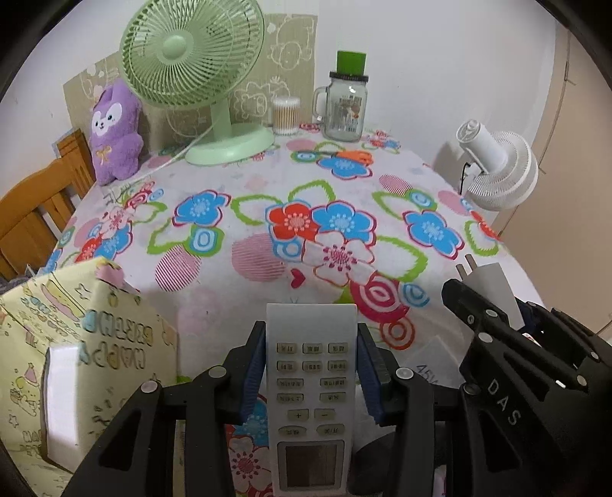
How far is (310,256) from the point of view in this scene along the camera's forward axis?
0.221 m

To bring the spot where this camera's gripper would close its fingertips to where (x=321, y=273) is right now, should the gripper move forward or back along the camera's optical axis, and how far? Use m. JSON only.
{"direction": "forward", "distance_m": 0.078}

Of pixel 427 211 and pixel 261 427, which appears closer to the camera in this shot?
pixel 261 427

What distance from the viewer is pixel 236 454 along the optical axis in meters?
0.114

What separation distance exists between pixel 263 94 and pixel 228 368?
53.4 centimetres

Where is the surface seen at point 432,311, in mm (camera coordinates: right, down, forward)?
(110, 40, 186)

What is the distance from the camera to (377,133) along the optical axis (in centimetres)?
45.7

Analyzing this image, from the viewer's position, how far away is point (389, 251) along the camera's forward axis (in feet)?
0.750

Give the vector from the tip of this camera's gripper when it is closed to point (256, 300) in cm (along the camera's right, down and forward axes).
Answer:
(-4.3, -0.7, 6.0)

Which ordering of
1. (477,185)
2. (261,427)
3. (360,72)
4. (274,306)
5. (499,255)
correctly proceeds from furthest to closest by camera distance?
(477,185) → (360,72) → (499,255) → (261,427) → (274,306)

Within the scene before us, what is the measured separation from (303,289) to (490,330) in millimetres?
146

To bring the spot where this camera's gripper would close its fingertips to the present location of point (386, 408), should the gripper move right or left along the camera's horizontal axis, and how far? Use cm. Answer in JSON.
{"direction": "right", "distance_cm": 2.4}

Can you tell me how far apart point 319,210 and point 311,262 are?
78 millimetres

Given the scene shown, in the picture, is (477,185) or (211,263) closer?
(211,263)

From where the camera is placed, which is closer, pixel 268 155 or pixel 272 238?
pixel 272 238

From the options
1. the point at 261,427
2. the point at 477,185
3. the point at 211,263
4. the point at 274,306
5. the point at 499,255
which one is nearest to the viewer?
the point at 274,306

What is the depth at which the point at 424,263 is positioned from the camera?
0.220 metres

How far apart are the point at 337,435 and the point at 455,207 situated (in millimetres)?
333

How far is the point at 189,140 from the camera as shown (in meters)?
0.422

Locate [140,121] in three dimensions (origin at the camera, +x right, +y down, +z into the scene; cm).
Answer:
(-37.1, -32.4, 34.4)

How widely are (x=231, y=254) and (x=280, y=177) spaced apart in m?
0.149

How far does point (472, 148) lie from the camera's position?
1.508 feet

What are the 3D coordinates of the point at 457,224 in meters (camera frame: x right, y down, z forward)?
(0.199, -0.058, 0.266)

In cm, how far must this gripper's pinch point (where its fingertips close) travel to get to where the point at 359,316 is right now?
6.8

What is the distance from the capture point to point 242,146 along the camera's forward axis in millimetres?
349

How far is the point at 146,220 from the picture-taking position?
0.254 metres

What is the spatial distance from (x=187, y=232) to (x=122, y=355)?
18.1 centimetres
